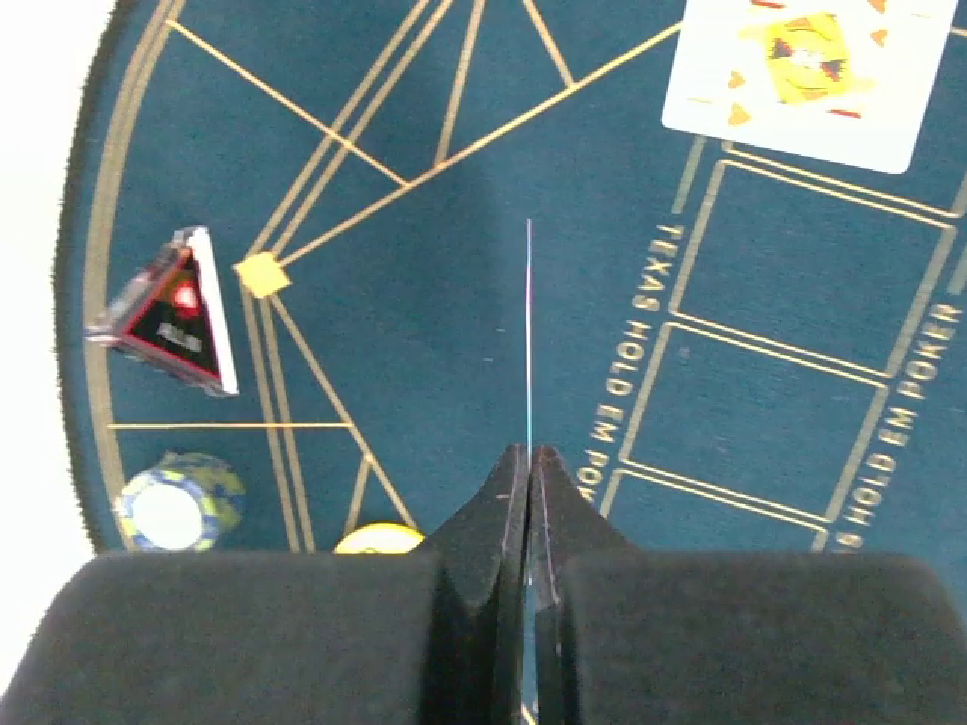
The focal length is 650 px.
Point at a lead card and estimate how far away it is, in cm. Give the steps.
Pixel: (801, 74)
Edge pixels: (681, 38), (931, 88)
Size in the image = sqrt((931 - 681)**2 + (88 - 38)**2) = 255 px
Real size ~ 9.1 cm
Depth = focal length * real size / size in the image = 650 * 9.1 / 255 = 23.2 cm
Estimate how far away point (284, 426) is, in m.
0.28
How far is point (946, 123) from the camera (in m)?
0.23
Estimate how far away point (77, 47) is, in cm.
25.0
